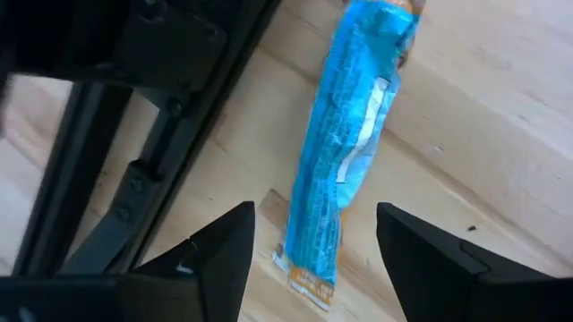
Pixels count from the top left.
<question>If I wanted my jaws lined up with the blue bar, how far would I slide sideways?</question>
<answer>right 1.2 cm</answer>
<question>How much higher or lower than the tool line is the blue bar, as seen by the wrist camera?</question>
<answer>up 2.1 cm</answer>
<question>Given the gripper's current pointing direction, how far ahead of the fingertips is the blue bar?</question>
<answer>approximately 1.1 cm</answer>
